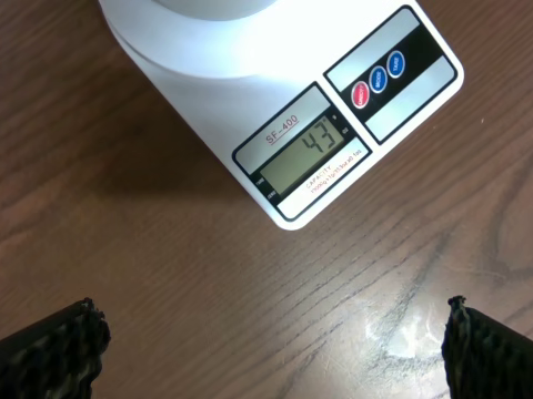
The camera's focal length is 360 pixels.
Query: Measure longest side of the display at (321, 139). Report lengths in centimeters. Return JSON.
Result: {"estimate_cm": 5.1}
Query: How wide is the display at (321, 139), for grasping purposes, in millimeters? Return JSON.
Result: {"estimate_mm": 19}
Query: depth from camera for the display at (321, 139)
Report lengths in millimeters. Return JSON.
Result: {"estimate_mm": 217}
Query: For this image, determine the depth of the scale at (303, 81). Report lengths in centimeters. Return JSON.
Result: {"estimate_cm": 21.3}
